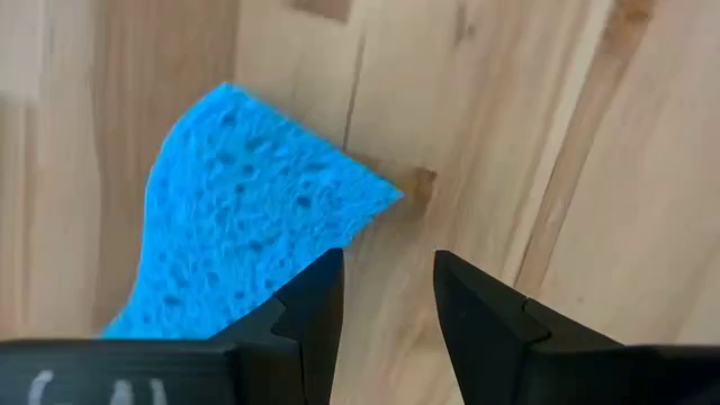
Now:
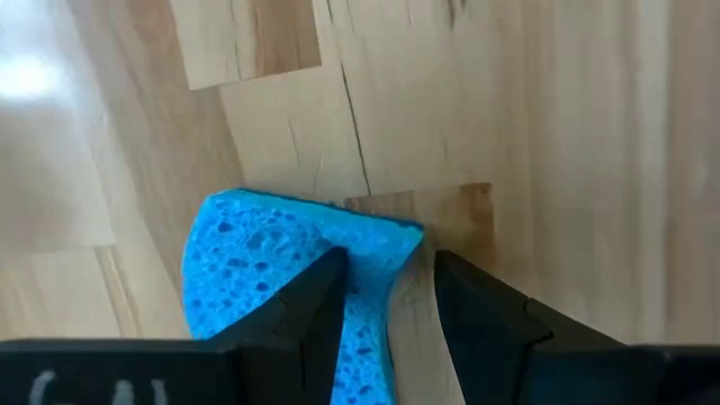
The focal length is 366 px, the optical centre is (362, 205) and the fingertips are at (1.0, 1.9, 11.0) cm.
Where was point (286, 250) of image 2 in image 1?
[279, 161]
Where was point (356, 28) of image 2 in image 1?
[386, 11]
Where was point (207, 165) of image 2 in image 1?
[197, 64]
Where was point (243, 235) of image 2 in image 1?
[245, 134]
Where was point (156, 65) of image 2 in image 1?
out of view
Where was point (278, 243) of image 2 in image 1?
[275, 152]
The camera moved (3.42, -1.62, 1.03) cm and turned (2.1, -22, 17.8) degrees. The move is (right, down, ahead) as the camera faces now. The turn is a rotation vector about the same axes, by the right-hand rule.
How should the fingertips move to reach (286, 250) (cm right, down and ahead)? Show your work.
In image 1: (279, 161)
Lens distortion: small
With the camera's turn undone = (279, 161) rotated by (-2.1, 22, -17.8) degrees = (412, 180)
Disparity in x = 412 − 286 = 126 px
Pixels from centre = 412 − 362 = 50 px
Depth = (focal length × move right − pixels from centre × move ahead) / disparity = (366 × 3.42 − 50 × 1.03) / 126 = (1251.72 − 51.5) / 126 = 1200.22 / 126 = 9.5 cm
Right of the camera = (x − centre x) × depth / focal length = (286 − 362) × 9.5 / 366 = -2.0 cm
Down from the camera = (y − centre y) × depth / focal length = (250 − 205) × 9.5 / 366 = 1.2 cm
From the fingertips = (right, down, depth) − fingertips = (-2.0, 1.2, 9.5) − (1.0, 1.9, 11.0) = (-3.0, -0.7, -1.5) cm
Between the fingers? maybe
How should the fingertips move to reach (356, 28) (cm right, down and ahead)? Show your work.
In image 1: (386, 11)
Lens distortion: small
With the camera's turn undone = (386, 11) rotated by (-2.1, 22, -17.8) degrees = (469, -5)
Disparity in x = 469 − 356 = 113 px
Pixels from centre = 469 − 362 = 107 px
Depth = (focal length × move right − pixels from centre × move ahead) / disparity = (366 × 3.42 − 107 × 1.03) / 113 = (1251.72 − 110.21) / 113 = 1141.51 / 113 = 10.1 cm
Right of the camera = (x − centre x) × depth / focal length = (356 − 362) × 10.1 / 366 = -0.2 cm
Down from the camera = (y − centre y) × depth / focal length = (28 − 205) × 10.1 / 366 = -4.9 cm
From the fingertips = (right, down, depth) − fingertips = (-0.2, -4.9, 10.1) − (1.0, 1.9, 11.0) = (-1.2, -6.8, -0.9) cm
Between the fingers? no
